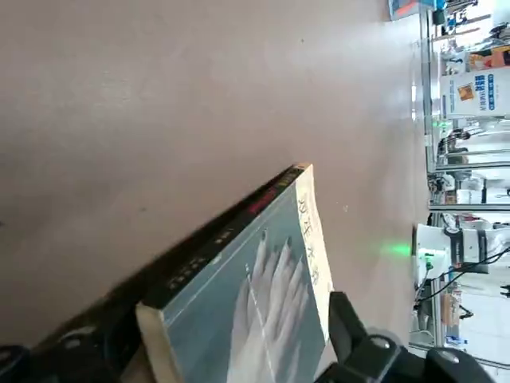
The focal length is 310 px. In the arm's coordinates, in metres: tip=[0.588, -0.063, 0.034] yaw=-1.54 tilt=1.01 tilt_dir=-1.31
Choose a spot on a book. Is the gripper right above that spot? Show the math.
Book: at (240, 315)
Spot straight below the gripper: (233, 295)
Offset right in the picture ≈ 0.007 m
Offset up in the picture ≈ -0.012 m
Picture right, in the arm's axes = (cos(yaw), sin(yaw)) = (cos(-1.54), sin(-1.54)) = (0.031, -1.000)
Picture up, in the arm's axes = (-sin(yaw), cos(yaw)) = (1.000, 0.031)
Move = offset right × picture right + offset up × picture up = 0.007 × (0.031, -1.000) + (-0.012) × (1.000, 0.031) = (-0.012, -0.007) m
Goal = tip + move = (0.588, -0.063) + (-0.012, -0.007) = (0.576, -0.070) m
Distance to move = √((-0.012)² + (-0.007)²) = 0.014 m
Lined up (within 0.02 m)? 0.014 < 0.02, so yes
